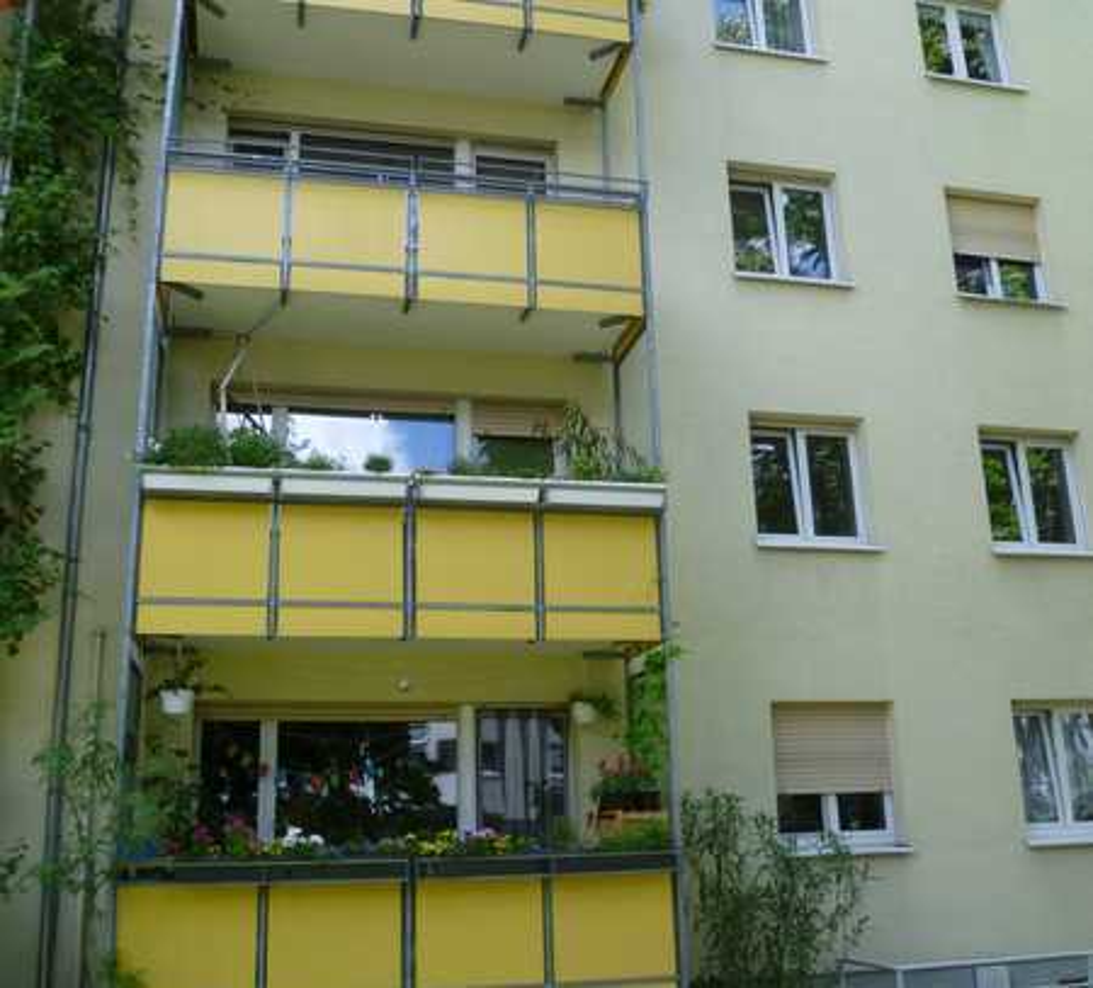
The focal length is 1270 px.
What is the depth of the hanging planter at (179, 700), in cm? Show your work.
Endpoints: (158, 700), (194, 700)
Actual size ≈ 27.6 cm
Size in the image = 194 - 158 = 36 px
Depth = focal length * actual size / size in the image = 1270 * 27.6 / 36 = 973.7 cm
